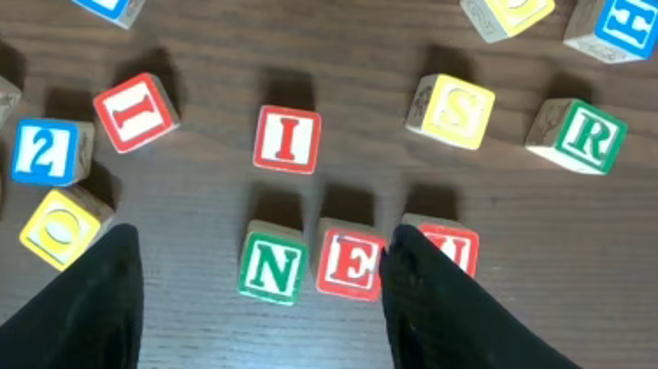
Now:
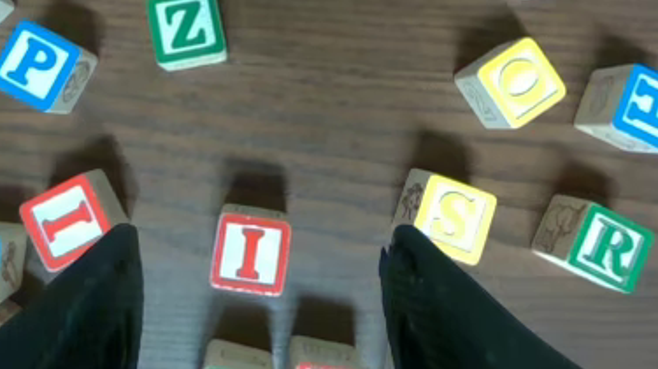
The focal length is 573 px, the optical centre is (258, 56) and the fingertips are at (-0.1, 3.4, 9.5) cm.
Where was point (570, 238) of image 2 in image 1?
[556, 129]
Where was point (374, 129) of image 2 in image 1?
[389, 43]
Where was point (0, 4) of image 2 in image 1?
out of view
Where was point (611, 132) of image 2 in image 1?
[593, 42]
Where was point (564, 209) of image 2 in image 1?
[552, 109]
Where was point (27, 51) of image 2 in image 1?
out of view
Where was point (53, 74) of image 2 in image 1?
out of view
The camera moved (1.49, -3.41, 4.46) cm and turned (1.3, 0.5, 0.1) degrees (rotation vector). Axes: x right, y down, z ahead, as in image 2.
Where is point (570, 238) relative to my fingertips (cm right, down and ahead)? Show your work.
Match in image 1: (556, 129)
Lens distortion: small
Without the rotation = (556, 129) rotated by (-1.3, -0.5, -0.1) degrees = (551, 141)
Parallax in y = 141 - 238 = -97 px
Pixels from centre = 141 - 56 = 85 px
Depth = (focal length * move down - pixels from centre * move ahead) / parallax = (573 * (-3.41) - 85 * 4.46) / (-97) = (-1953.93 - 379.1) / (-97) = -2333.03 / (-97) = 24.1 cm
Right of the camera ≈ 13.3 cm
Down from the camera ≈ 7.7 cm
From the fingertips = (right, down, depth) - fingertips = (13.3, 7.7, 24.1) - (-0.1, 3.4, 9.5) = (13.4, 4.3, 14.6) cm
Between the fingers? no
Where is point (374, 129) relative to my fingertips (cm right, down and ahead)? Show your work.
Match in image 1: (389, 43)
Lens distortion: small
Without the rotation = (389, 43) rotated by (-1.3, -0.5, -0.1) degrees = (384, 56)
Parallax in y = 56 - 129 = -73 px
Pixels from centre = 56 - 56 = 0 px
Depth = (focal length * move down - pixels from centre * move ahead) / parallax = (573 * (-3.41) - 0 * 4.46) / (-73) = (-1953.93 - 0) / (-73) = -1953.93 / (-73) = 26.8 cm
Right of the camera = (x - centre x) * depth / focal length = (374 - 258) * 26.8 / 573 = 5.4 cm
Down from the camera = (y - centre y) * depth / focal length = (129 - 56) * 26.8 / 573 = 3.4 cm
From the fingertips = (right, down, depth) - fingertips = (5.4, 3.4, 26.8) - (-0.1, 3.4, 9.5) = (5.5, 0.0, 17.3) cm
Between the fingers? no
